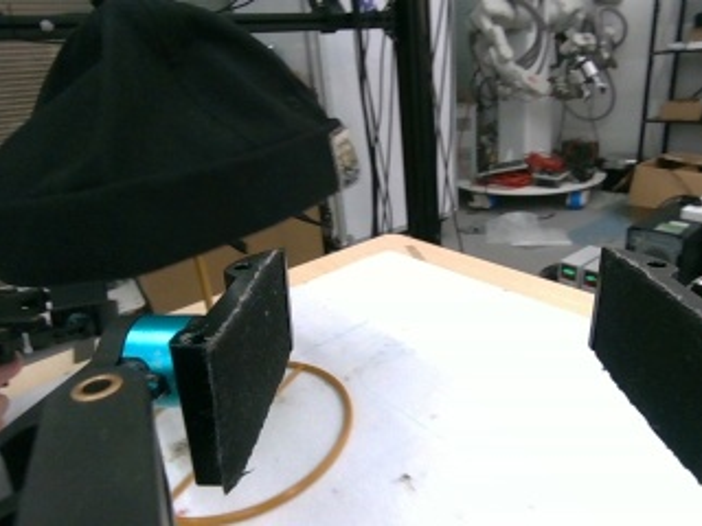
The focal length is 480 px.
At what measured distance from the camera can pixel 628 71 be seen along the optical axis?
9.378 ft

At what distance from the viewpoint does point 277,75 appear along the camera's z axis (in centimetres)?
26.6

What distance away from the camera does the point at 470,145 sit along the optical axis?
2.977 metres

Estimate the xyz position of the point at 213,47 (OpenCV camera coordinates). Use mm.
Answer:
(-69, -110, 247)

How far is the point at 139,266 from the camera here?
0.621ft

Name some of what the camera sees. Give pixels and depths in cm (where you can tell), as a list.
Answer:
- hat [150, 136]: 20.3 cm
- ring [325, 439]

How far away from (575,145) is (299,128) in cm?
323.7

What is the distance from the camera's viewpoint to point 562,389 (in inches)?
13.63

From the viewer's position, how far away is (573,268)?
1710 mm

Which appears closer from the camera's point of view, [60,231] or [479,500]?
[60,231]

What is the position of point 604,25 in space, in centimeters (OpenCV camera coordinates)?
(161.7, -152.3, 289.0)

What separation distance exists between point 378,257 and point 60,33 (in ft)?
2.677

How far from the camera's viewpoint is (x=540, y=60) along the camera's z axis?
2729mm

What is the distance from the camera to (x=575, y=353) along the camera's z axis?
0.383 m

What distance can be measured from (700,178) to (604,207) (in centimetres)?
65.6

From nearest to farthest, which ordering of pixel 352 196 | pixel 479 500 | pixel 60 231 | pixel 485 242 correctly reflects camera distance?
pixel 60 231 → pixel 479 500 → pixel 352 196 → pixel 485 242

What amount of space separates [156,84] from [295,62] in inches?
75.12

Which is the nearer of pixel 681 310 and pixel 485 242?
pixel 681 310
